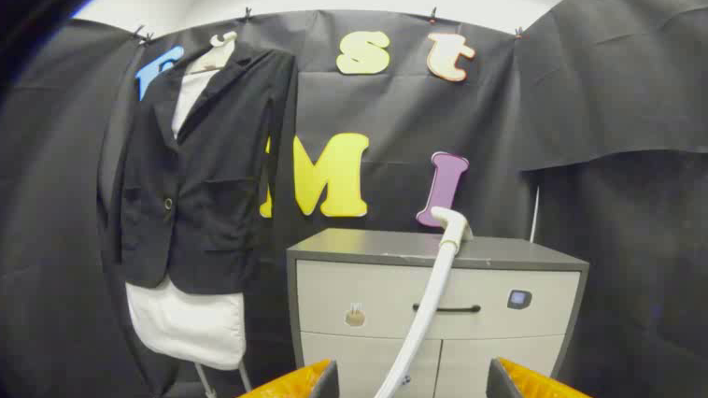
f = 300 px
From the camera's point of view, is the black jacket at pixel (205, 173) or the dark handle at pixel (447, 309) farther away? black jacket
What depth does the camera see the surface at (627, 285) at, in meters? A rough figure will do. 0.51
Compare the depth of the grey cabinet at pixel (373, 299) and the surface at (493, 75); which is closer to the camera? grey cabinet at pixel (373, 299)
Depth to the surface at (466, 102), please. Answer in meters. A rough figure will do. 1.13
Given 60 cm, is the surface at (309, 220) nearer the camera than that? no
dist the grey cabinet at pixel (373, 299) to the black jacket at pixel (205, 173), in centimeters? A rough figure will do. 49
